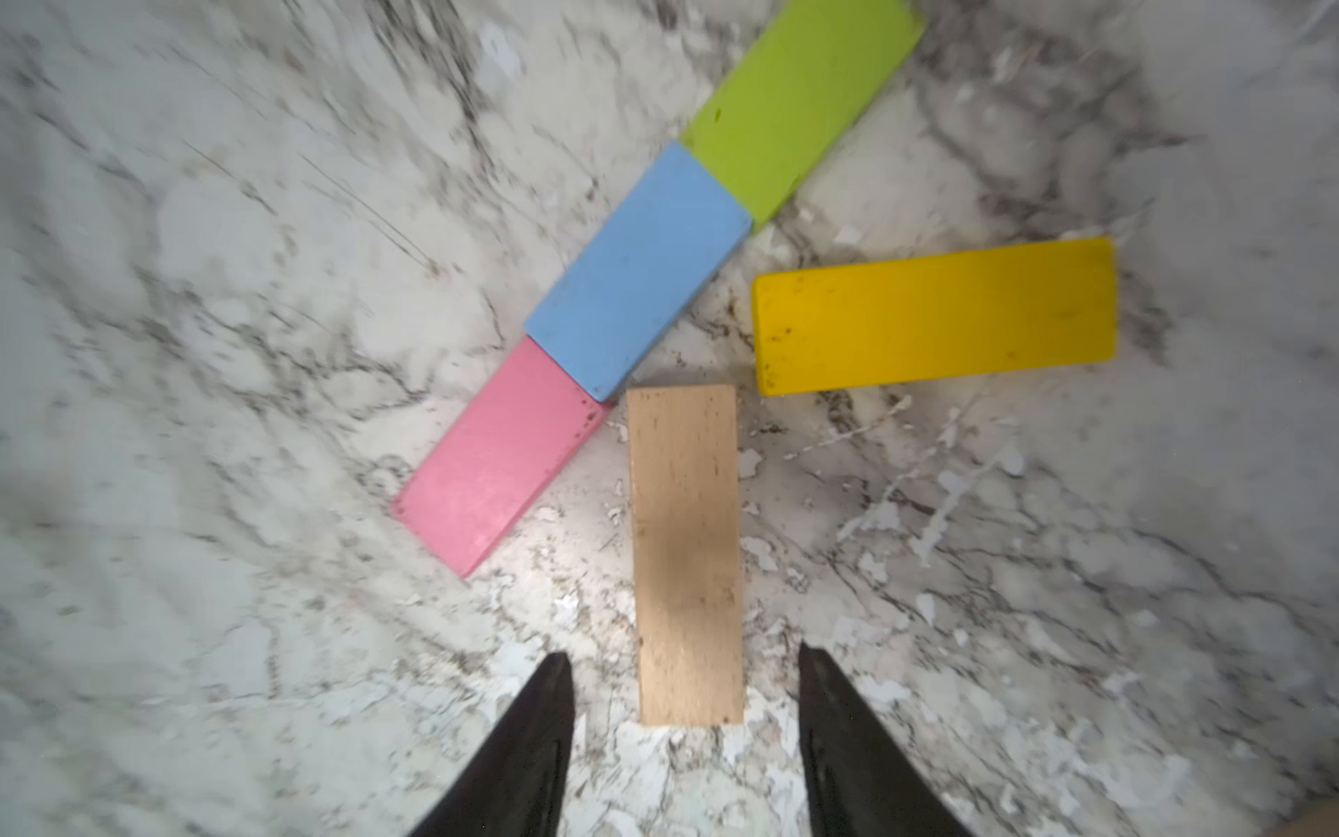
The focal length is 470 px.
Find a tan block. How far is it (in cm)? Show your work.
Position in the image: (685, 551)
Edge pixels: (679, 387), (693, 726)
Size in pixels = √((693 - 679)² + (726 - 387)²) = 339 px
Actual size ≈ 8.8 cm
Depth = focal length × actual size / size in pixels = 470 × 8.8 / 339 = 12.2 cm
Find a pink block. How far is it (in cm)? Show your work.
Position in the image: (501, 464)
Edge pixels: (426, 546), (567, 375)
Size in pixels = √((567 - 426)² + (546 - 375)²) = 222 px
Actual size ≈ 5.9 cm
Depth = focal length × actual size / size in pixels = 470 × 5.9 / 222 = 12.5 cm
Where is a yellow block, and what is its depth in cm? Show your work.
Position in the image: (934, 314)
Edge pixels: (753, 336), (1116, 297)
Size in pixels = √((1116 - 753)² + (336 - 297)²) = 365 px
Actual size ≈ 9.2 cm
Depth = focal length × actual size / size in pixels = 470 × 9.2 / 365 = 11.8 cm
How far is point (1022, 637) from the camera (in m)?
0.14
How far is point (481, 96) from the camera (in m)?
0.13
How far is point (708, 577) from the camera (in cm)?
12.7
